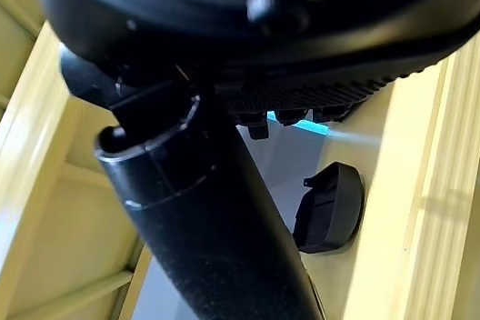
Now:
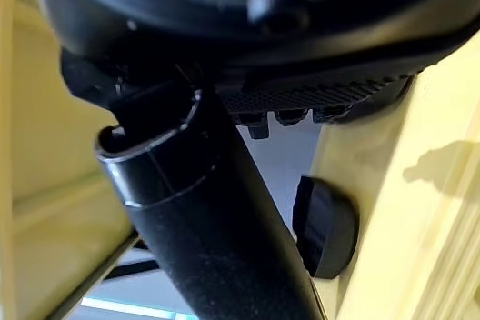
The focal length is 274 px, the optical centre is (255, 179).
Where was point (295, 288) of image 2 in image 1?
on the gripper
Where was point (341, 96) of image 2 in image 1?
on the gripper
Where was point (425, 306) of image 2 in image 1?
out of view
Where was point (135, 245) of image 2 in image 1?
out of view
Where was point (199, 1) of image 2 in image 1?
on the gripper
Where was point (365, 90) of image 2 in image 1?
on the gripper
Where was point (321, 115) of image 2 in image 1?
on the gripper
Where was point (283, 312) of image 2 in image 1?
on the gripper
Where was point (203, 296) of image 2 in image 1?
on the gripper
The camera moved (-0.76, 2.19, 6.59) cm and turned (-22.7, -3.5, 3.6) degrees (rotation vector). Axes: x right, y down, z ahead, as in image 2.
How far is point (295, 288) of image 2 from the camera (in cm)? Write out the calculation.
In image 1: it moves with the camera, so can't triangulate
Estimated depth ~ 7.8 cm
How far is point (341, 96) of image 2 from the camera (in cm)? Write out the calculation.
In image 1: it moves with the camera, so can't triangulate
Estimated depth ~ 8.1 cm
